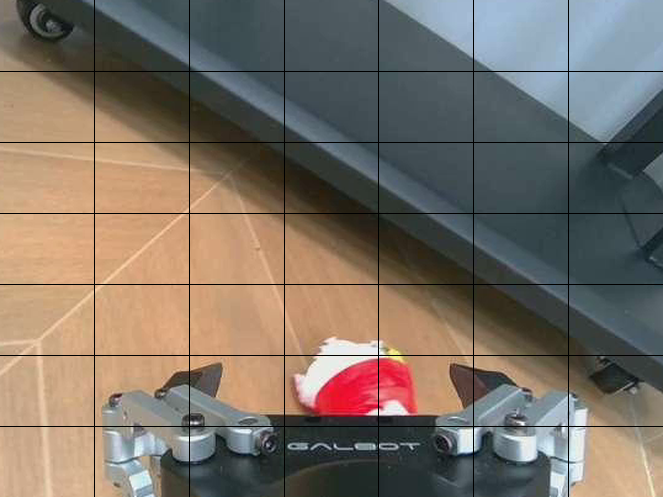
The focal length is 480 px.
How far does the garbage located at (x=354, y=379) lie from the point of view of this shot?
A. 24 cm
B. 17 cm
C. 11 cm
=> A
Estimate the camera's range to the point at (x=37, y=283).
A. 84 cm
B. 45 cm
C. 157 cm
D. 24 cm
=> D
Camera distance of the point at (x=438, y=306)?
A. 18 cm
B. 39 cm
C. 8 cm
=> B
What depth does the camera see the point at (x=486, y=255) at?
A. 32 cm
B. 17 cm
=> A
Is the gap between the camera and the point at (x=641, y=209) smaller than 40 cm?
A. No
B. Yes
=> A
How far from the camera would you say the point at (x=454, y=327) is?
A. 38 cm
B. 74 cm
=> A
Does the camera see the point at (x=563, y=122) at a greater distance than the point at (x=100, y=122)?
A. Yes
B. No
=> A
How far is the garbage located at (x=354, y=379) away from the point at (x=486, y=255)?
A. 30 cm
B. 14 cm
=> B
